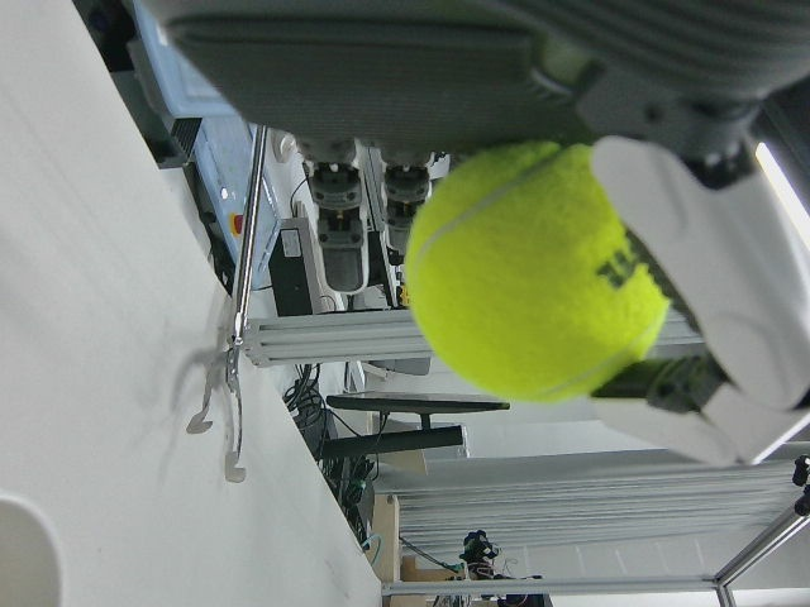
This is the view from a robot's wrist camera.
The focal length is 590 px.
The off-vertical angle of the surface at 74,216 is 90°.
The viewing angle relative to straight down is 85°.
